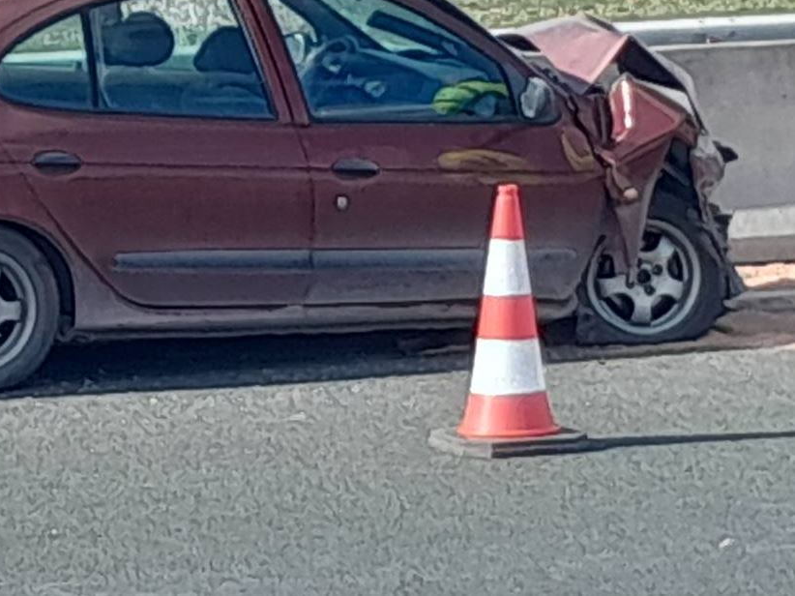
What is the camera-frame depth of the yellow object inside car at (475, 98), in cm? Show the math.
Opposite edges: (433, 97), (510, 100)
True span across the line of sight ~ 26.8 cm
Apparent span = sqrt((510 - 433)**2 + (100 - 97)**2) = 77 px
Focal length ~ 2490 px
Distance = focal length * true span / apparent span = 2490 * 26.8 / 77 = 866.6 cm
